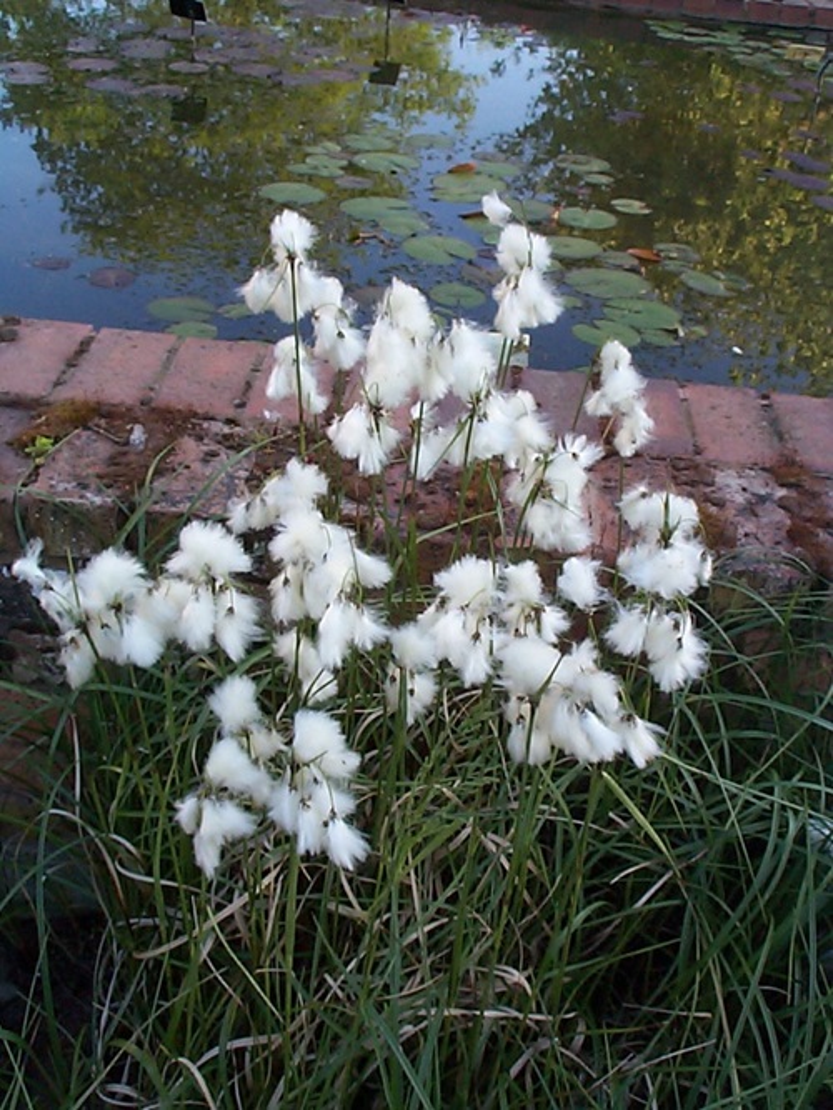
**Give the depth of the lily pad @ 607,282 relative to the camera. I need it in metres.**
about 3.3 m

